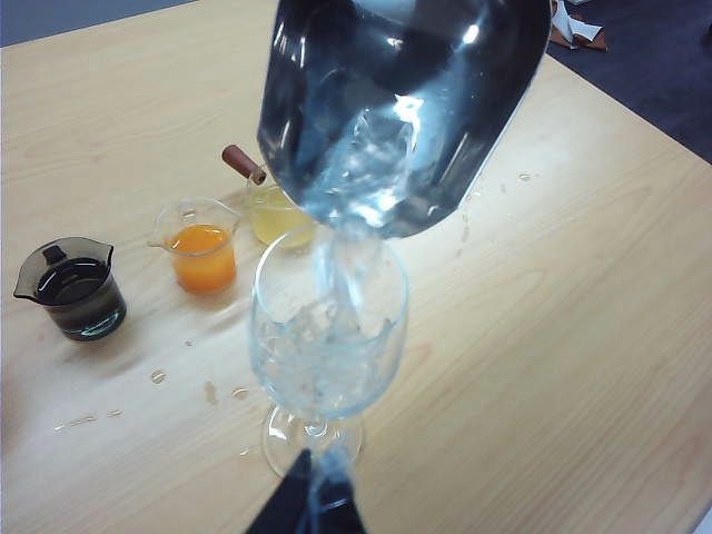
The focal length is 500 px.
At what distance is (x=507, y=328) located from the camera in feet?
1.465

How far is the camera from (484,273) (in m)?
0.480

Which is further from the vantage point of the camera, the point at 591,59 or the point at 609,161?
the point at 591,59

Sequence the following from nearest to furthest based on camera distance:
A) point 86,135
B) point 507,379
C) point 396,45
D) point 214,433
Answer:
point 396,45
point 214,433
point 507,379
point 86,135

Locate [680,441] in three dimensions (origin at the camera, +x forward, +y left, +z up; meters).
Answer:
(0.403, -0.250, -0.137)

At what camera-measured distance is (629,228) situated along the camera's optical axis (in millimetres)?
540

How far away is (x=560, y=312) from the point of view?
0.464 metres

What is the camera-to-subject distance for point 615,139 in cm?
63.0

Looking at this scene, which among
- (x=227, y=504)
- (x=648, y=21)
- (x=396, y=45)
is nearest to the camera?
(x=396, y=45)

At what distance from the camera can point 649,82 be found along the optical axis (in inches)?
84.37

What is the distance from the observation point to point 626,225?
1.781ft

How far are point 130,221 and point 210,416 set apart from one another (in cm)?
20.5

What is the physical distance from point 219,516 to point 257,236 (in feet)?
0.777

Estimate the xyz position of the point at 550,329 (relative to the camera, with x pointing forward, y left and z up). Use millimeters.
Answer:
(451, -164, -55)

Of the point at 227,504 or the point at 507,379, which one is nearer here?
the point at 227,504

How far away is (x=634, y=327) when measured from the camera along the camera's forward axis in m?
0.464

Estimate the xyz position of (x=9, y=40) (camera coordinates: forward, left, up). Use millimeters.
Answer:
(587, 416, 266)

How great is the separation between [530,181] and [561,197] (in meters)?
0.037

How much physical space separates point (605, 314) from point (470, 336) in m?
0.136

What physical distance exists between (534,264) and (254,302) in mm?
270

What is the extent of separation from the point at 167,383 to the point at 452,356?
8.89 inches

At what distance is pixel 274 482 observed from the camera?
0.349 meters

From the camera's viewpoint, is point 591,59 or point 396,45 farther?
point 591,59
